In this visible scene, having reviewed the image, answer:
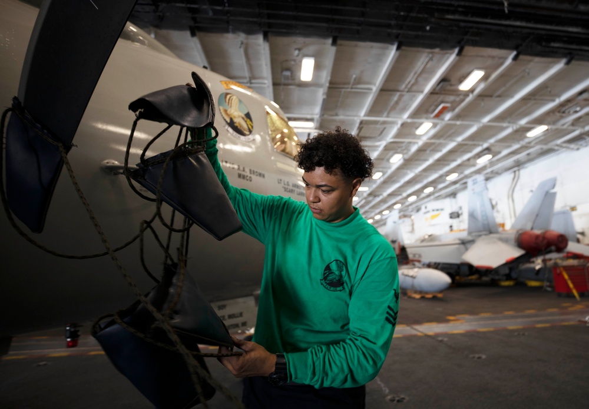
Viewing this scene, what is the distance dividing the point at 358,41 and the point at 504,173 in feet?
60.5

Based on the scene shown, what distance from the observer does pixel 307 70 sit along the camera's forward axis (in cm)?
842

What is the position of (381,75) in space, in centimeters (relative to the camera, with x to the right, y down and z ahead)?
(258, -384, 884)

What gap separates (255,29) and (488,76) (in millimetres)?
7476

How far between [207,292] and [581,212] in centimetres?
2001

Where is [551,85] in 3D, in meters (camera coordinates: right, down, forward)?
(8.85, -4.13, 10.27)

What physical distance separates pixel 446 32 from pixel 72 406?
9.29 meters

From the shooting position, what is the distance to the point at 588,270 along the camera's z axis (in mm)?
9109

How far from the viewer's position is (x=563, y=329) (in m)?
5.20

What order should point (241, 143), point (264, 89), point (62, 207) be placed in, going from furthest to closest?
point (264, 89) > point (241, 143) > point (62, 207)

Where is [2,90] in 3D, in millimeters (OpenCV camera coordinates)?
(-1301, -506, 1323)

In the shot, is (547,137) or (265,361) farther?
(547,137)

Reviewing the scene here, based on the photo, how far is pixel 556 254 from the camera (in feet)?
47.2

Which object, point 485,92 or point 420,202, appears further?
point 420,202

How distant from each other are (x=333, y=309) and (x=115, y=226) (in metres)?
1.25

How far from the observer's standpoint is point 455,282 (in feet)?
47.4

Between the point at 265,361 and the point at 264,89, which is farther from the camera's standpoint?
the point at 264,89

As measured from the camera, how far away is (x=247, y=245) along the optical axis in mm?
2561

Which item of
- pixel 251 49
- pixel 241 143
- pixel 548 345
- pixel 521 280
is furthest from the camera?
pixel 521 280

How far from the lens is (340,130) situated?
63.0 inches

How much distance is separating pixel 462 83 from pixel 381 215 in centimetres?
2861

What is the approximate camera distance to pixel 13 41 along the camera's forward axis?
55.9 inches

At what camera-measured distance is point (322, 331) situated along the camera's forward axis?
1442 millimetres
